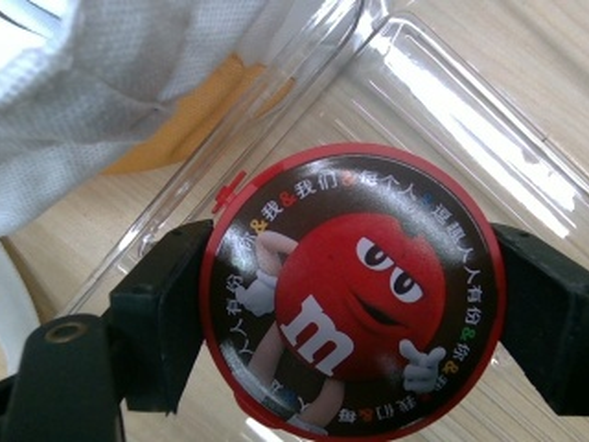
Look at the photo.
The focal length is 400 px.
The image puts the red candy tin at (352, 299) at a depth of seven centimetres.
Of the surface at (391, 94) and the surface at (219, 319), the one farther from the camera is the surface at (391, 94).
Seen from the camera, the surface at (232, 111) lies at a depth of fifteen centimetres.
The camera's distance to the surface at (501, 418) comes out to seventeen centimetres.
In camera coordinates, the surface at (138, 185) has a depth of sixteen centimetres.
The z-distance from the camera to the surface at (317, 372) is seven centimetres.
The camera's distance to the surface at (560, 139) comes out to sixteen centimetres.
